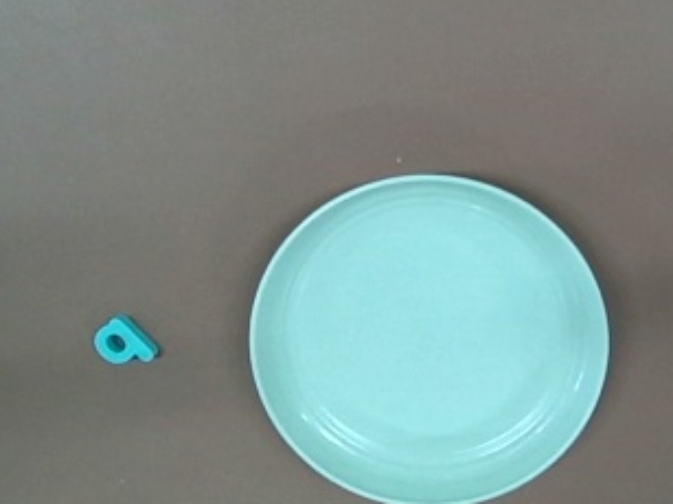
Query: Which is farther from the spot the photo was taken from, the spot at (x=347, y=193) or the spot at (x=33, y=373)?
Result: spot at (x=33, y=373)
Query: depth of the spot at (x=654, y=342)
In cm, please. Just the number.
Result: 47.2
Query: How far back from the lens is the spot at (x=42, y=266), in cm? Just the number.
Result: 51.3
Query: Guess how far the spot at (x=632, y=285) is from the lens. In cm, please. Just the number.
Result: 46.5
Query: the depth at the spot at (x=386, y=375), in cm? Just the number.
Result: 49.9
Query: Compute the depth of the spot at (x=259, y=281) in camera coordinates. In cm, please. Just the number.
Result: 49.6
